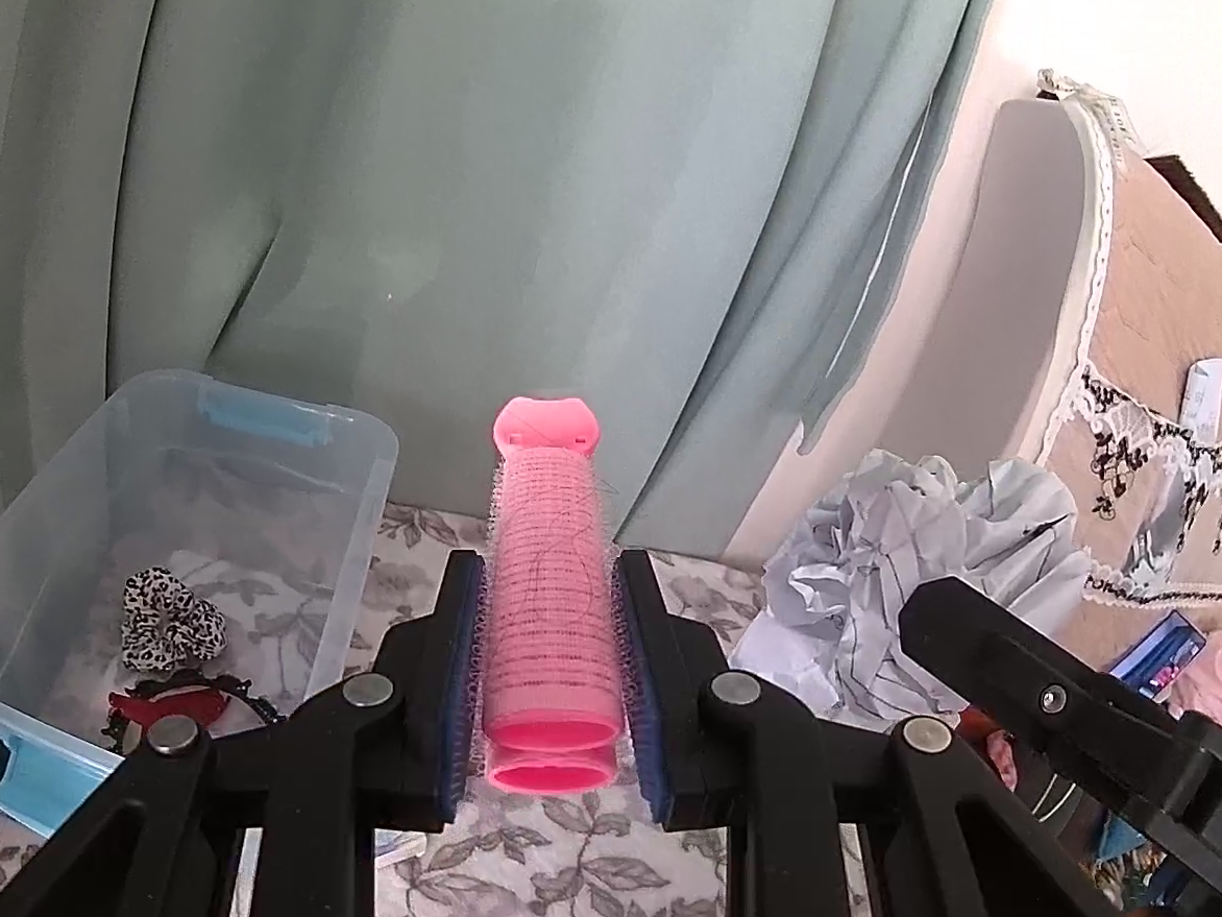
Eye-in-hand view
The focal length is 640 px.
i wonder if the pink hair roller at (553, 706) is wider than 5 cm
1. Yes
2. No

2

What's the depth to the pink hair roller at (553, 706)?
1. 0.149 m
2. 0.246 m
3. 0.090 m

3

